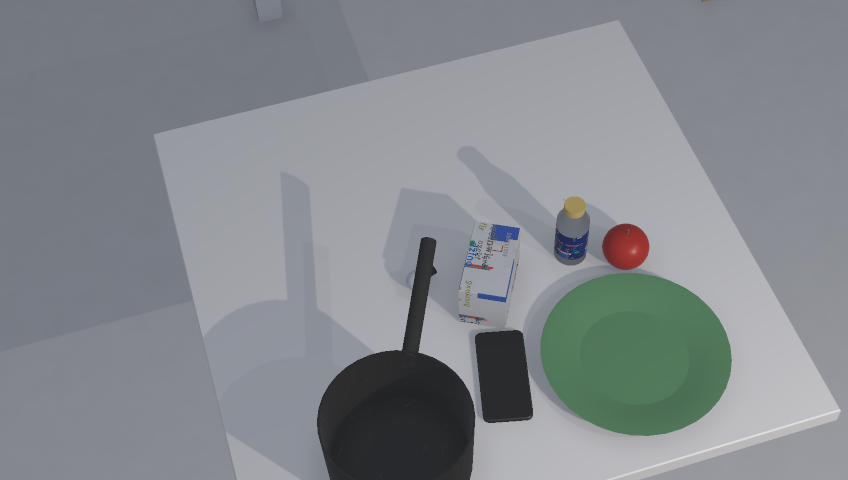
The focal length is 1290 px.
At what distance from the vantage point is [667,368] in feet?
5.841

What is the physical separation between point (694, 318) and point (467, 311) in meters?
0.320

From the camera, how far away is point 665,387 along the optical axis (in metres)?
1.763

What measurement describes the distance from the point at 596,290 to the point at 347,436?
41.5 centimetres

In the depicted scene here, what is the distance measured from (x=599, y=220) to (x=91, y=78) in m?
1.803

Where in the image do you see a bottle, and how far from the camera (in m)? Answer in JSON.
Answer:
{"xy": [572, 232], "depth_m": 1.828}

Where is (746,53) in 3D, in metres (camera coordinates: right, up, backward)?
(0.821, 0.475, -3.280)

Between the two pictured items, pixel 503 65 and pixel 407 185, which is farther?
pixel 503 65

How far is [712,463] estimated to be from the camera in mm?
2610

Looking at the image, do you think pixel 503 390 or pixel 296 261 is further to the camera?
pixel 296 261

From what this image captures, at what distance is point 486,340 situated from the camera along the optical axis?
181.2 cm

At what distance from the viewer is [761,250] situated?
2.917 metres

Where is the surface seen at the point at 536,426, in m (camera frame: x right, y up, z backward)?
(0.152, -0.252, -1.738)

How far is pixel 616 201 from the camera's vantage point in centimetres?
196.0

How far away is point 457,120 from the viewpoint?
206.7 cm

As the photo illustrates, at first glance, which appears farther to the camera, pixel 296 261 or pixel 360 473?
pixel 296 261

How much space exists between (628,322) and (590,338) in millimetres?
61

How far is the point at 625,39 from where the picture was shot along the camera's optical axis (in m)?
2.162

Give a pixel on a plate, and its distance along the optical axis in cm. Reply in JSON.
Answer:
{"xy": [636, 354], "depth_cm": 179.5}
